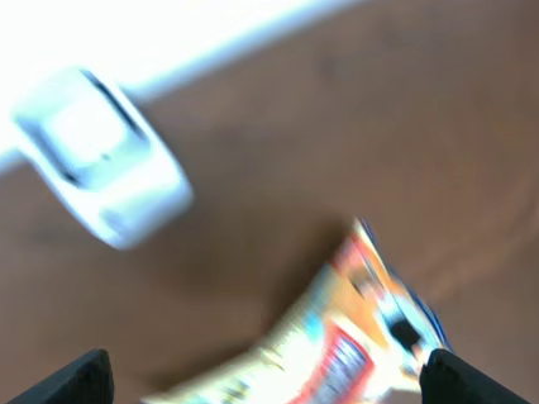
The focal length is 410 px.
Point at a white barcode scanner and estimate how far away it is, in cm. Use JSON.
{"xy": [92, 146], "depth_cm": 33.0}
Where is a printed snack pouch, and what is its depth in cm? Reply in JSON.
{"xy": [292, 399], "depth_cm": 27.1}
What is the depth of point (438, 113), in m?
0.417
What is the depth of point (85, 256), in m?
0.366
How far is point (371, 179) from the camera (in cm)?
38.6
